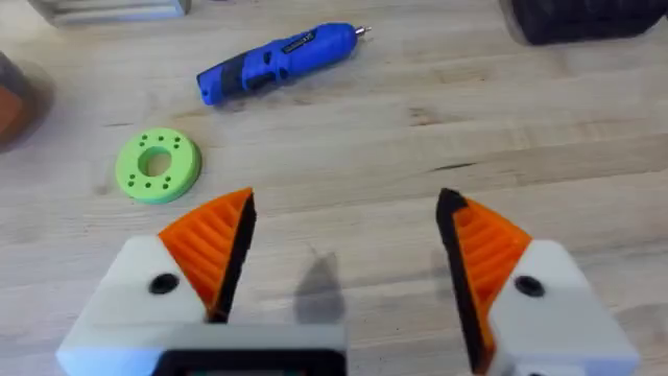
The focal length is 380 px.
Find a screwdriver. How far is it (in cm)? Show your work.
Pixel: (277, 63)
Edges: (199, 89), (364, 33)
Size in the image = √((364 - 199)² + (89 - 33)²) = 174 px
Actual size ≈ 22.1 cm
Distance = focal length × actual size / size in the image = 380 × 22.1 / 174 = 48.3 cm
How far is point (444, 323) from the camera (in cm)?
38.5
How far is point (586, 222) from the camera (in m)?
0.42
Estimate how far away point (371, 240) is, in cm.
41.5
